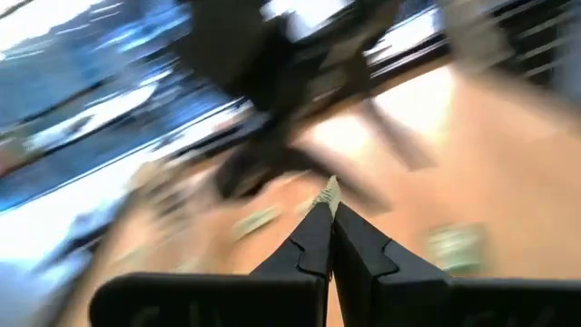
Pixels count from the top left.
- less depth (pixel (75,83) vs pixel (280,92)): Pixel (280,92).
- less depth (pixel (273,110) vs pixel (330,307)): Pixel (273,110).
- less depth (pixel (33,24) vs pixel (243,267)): Pixel (243,267).
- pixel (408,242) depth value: 299 mm.
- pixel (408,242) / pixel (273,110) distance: 205 mm.
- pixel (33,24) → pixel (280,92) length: 3243 mm.
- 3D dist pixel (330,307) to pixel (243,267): 127 mm.
